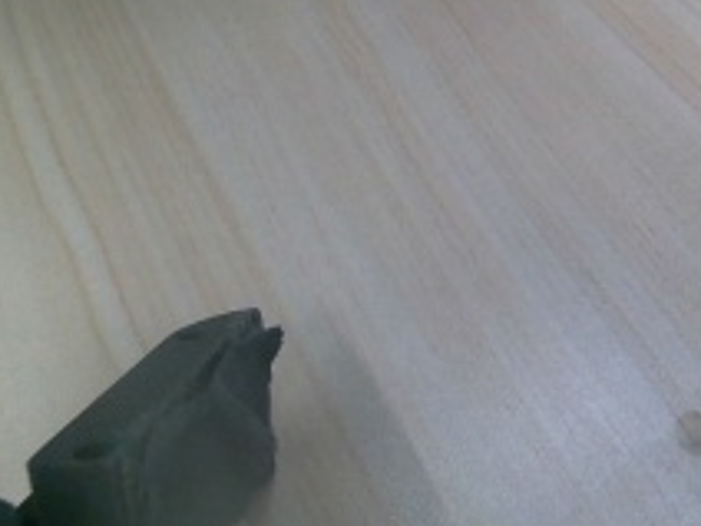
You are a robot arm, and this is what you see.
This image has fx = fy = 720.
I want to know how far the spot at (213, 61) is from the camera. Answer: Close to 15.2 cm.
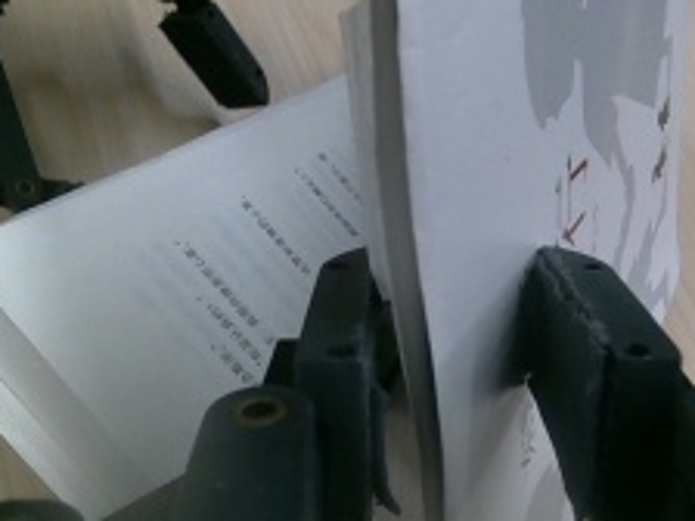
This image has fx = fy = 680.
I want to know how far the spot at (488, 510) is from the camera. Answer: Close to 10.7 cm.
